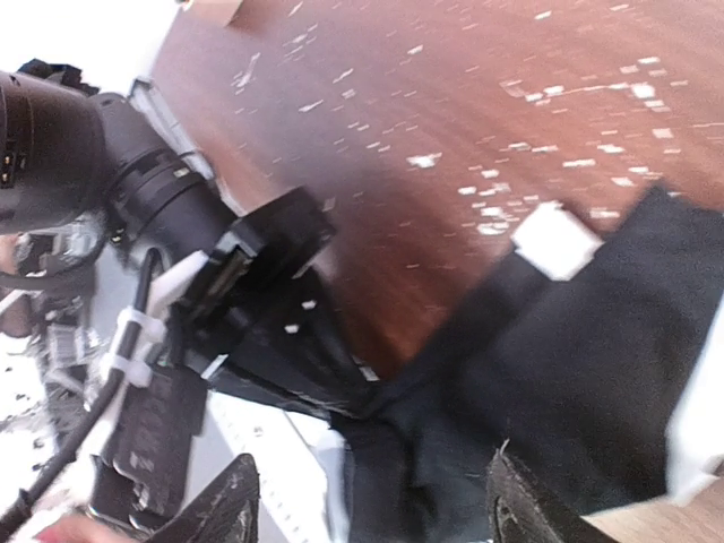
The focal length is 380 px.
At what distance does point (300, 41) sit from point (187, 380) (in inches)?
9.95

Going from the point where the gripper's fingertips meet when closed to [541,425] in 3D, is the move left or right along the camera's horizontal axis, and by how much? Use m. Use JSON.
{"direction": "right", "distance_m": 0.068}

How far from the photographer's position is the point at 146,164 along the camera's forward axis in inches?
5.63

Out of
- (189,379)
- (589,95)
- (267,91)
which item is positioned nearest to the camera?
(189,379)

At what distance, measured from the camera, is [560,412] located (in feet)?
0.428

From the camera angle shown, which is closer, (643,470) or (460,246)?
(643,470)

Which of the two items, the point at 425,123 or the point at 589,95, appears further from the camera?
the point at 425,123

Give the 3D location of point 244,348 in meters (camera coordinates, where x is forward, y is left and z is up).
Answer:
(0.139, 0.046, -0.031)

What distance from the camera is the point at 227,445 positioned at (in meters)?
0.286

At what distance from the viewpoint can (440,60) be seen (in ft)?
0.584

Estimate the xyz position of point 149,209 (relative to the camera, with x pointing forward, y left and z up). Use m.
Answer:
(0.140, 0.090, 0.024)

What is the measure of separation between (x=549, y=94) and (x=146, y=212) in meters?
0.179

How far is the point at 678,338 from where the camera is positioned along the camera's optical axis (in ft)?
0.355

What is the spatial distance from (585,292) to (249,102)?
28.2cm

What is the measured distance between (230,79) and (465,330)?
0.306m

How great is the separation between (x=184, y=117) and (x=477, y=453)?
0.422 meters

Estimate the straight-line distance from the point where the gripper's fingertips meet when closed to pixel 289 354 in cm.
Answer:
6.6

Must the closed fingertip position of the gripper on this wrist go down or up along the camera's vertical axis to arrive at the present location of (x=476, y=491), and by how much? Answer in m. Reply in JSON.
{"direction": "down", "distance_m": 0.043}

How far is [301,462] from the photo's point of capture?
0.755 ft

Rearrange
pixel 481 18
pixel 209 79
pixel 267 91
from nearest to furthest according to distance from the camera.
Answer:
pixel 481 18
pixel 267 91
pixel 209 79

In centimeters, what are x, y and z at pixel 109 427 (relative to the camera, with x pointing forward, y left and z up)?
(7.7, 6.6, -4.0)

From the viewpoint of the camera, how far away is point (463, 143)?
17.0 cm

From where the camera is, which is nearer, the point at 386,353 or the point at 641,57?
the point at 641,57

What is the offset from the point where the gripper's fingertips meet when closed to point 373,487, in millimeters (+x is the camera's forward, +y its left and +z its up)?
(59, -1, -41)

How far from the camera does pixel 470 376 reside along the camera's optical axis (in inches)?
6.10

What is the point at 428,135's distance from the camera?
0.182 meters

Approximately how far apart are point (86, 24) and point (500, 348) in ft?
2.340
